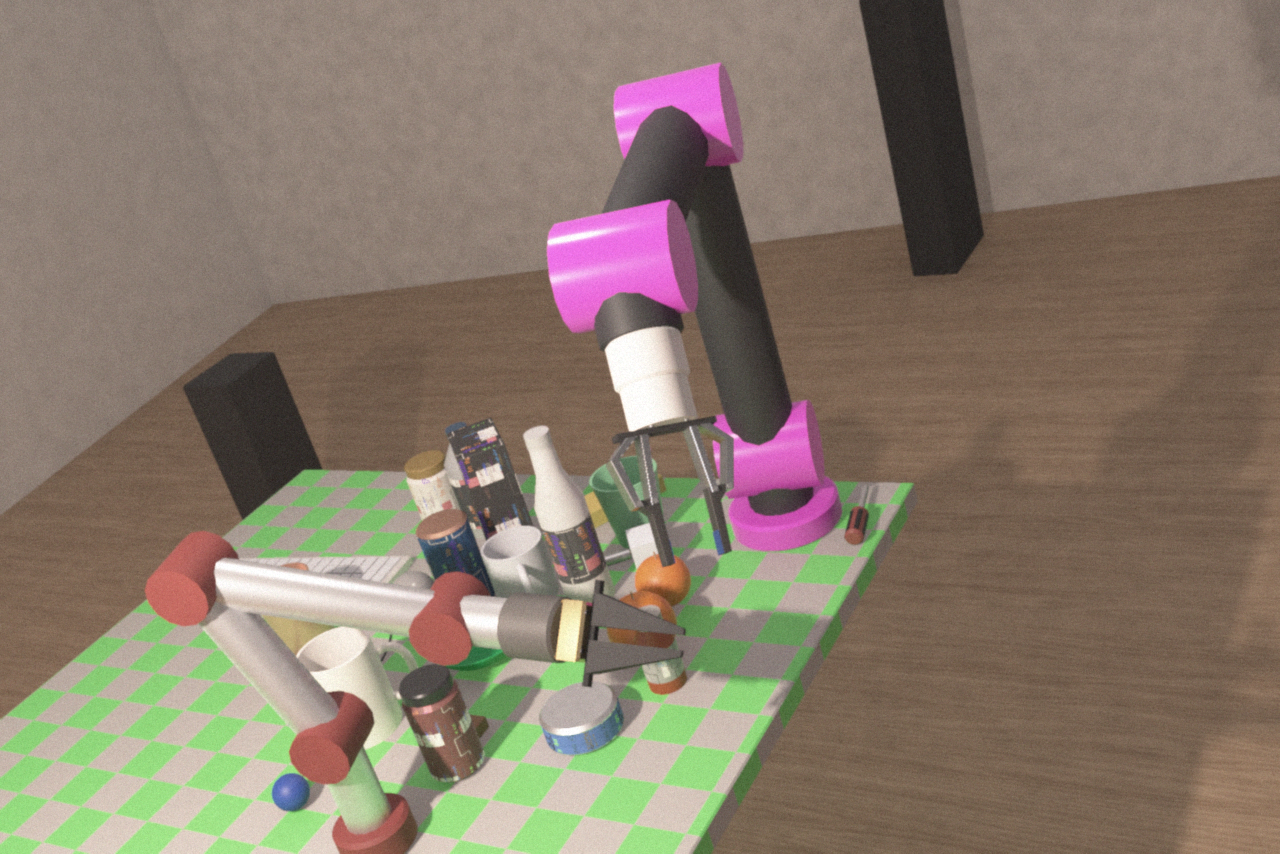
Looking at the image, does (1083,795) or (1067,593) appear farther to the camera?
(1067,593)

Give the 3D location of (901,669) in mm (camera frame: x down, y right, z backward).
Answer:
(444, 479, -2607)

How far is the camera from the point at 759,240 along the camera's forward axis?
4.860 meters

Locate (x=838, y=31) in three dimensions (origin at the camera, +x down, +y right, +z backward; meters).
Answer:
(-1.225, 0.615, -4.409)

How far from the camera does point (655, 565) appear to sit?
164.0 centimetres

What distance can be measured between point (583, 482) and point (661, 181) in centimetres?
72.0

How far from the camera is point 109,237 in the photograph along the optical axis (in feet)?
16.357

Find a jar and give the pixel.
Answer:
[441,723]

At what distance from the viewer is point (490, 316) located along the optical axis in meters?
4.924

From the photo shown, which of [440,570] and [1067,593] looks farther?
[1067,593]

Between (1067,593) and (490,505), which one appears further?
(1067,593)

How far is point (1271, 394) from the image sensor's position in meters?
3.107

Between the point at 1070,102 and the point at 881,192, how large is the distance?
0.652 m

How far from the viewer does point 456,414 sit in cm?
423.2

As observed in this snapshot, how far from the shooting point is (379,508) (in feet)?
6.924

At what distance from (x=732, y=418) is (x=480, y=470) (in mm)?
328

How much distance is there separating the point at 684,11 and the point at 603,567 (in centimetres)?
322.4

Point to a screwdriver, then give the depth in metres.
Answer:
(857,521), 1.676 metres

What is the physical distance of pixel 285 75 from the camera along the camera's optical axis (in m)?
5.192
